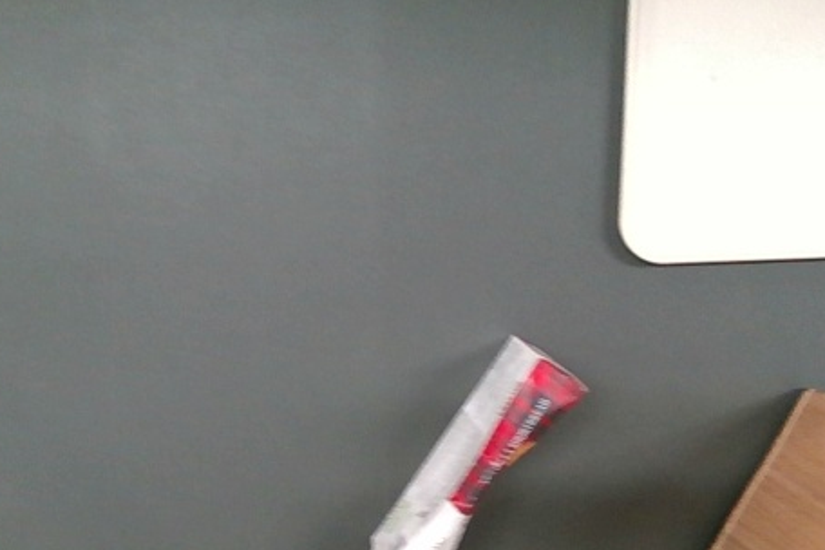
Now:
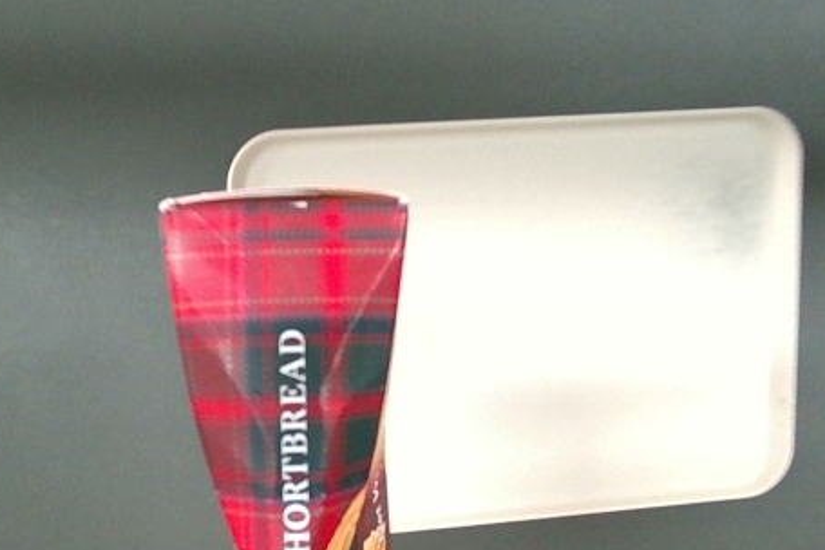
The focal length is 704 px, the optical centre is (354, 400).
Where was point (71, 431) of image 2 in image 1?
[466, 156]
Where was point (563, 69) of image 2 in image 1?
out of view
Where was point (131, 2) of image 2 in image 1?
out of view
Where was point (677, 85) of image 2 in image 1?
out of view
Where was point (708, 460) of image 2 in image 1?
out of view
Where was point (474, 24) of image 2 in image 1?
out of view
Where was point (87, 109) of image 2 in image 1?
out of view
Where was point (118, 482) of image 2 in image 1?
[499, 205]
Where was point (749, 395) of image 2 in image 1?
out of view
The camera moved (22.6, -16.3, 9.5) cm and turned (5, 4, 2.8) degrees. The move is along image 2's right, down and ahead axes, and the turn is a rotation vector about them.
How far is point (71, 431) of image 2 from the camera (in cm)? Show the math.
Same point in image 1: (466, 156)
Lens distortion: small
With the camera's turn undone = (466, 156) rotated by (-5, -4, -2.8) degrees = (404, 221)
Disparity in x = 404 - 71 = 333 px
Pixels from centre = 404 - 354 = 50 px
Depth = (focal length * move right - pixels from centre * move ahead) / disparity = (704 * 22.6 - 50 * 9.5) / 333 = (15910.4 - 475) / 333 = 15435.4 / 333 = 46.4 cm
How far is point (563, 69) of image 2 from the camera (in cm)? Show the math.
Same point in image 1: out of view, so can't triangulate
Depth: about 45.0 cm
